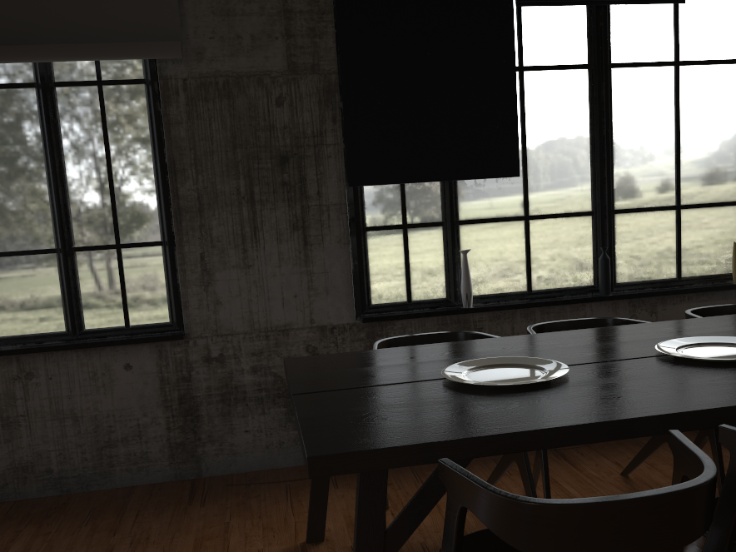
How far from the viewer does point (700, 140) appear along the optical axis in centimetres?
547

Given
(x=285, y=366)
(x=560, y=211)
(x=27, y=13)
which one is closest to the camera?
(x=285, y=366)

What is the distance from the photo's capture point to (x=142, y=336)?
4.84m

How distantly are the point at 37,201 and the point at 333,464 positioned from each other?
3430 millimetres

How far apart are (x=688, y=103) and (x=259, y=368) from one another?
365 centimetres

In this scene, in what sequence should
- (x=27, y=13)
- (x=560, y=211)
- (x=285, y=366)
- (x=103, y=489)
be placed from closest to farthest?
(x=285, y=366), (x=27, y=13), (x=103, y=489), (x=560, y=211)

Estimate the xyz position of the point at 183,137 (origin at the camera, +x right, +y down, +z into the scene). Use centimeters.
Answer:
(-118, -88, 480)

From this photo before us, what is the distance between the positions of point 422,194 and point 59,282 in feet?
8.15

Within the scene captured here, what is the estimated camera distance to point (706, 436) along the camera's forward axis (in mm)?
4163

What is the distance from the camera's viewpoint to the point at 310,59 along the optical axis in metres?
4.89

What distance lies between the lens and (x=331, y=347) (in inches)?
199

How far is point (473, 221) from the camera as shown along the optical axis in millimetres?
5234

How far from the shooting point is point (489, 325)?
5214 mm

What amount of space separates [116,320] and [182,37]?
1870 mm

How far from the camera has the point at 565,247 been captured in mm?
5368

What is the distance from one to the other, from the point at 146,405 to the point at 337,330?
136cm

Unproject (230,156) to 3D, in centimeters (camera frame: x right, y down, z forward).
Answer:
(-89, -77, 485)

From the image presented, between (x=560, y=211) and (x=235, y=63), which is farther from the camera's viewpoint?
(x=560, y=211)

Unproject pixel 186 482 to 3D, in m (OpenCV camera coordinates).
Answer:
(-1.21, 1.38, 4.91)

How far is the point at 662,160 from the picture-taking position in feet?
17.8

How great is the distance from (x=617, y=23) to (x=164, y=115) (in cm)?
320

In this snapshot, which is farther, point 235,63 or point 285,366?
point 235,63

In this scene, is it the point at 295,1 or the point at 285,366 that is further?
the point at 295,1
